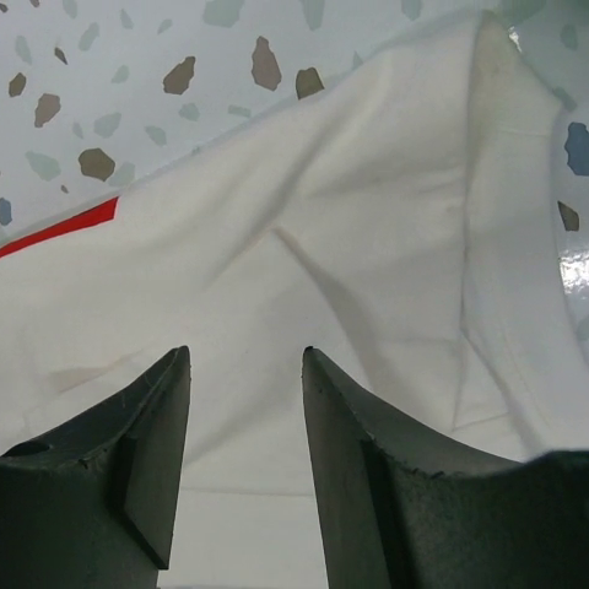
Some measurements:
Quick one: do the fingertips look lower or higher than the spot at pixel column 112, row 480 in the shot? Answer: higher
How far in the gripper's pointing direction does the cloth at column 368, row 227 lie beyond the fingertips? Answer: 73 mm
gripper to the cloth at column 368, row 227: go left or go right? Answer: right
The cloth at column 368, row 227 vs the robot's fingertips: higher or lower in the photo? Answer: higher
